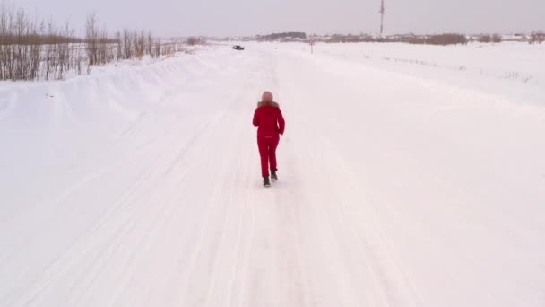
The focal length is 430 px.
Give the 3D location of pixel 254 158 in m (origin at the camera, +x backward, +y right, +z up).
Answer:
(-7.89, -0.34, -0.09)

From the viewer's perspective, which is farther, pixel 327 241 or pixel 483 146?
pixel 483 146

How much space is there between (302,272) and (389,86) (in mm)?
14249

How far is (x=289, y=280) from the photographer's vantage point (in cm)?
375

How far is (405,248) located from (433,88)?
461 inches

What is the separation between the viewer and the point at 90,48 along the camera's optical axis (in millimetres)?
19641

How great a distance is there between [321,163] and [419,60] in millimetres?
25707

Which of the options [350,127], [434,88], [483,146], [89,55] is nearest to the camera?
[483,146]

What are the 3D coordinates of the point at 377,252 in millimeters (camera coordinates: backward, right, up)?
(-4238, 1043, -981)

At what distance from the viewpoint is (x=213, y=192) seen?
6.06 meters

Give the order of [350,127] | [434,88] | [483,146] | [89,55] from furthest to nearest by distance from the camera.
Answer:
[89,55]
[434,88]
[350,127]
[483,146]

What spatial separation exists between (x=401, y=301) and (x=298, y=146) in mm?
5247

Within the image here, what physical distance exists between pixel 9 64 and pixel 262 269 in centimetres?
1124

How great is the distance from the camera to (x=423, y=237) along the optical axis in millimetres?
4605

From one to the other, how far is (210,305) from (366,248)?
173 cm

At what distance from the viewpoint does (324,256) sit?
4164 mm

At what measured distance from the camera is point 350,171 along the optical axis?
22.8 feet

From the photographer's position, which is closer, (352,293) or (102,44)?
(352,293)

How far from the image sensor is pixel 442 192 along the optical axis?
6020 mm

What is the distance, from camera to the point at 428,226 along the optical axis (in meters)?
4.89

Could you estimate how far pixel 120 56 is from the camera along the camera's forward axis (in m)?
24.2

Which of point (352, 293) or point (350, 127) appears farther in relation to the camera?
point (350, 127)

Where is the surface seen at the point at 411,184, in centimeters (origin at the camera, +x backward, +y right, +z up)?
(-640, 208, -46)
